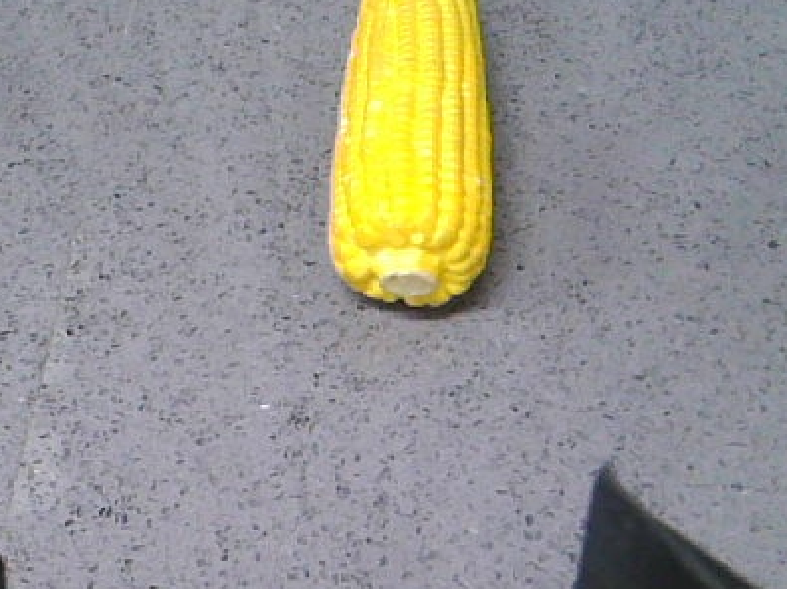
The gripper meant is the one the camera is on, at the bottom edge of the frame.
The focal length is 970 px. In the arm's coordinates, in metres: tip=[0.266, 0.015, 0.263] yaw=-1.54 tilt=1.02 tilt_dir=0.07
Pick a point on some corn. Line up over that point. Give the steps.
Corn: pixel (411, 205)
Where the gripper would land: below the image
Offset right in the image ≈ 0.033 m
Offset up in the image ≈ 0.157 m
Image right, in the arm's axes = (cos(yaw), sin(yaw)) = (cos(-1.54), sin(-1.54)) = (0.031, -1.000)
Image up, in the arm's axes = (-sin(yaw), cos(yaw)) = (1.000, 0.031)
Move = offset right × image right + offset up × image up = 0.033 × (0.031, -1.000) + 0.157 × (1.000, 0.031) = (0.158, -0.028) m
Goal = tip + move = (0.266, 0.015) + (0.158, -0.028) = (0.424, -0.013) m
Length of the move = √(0.158² + (-0.028)²) = 0.160 m
Already lined up (within 0.02 m)? 0.160 ≥ 0.02, so no
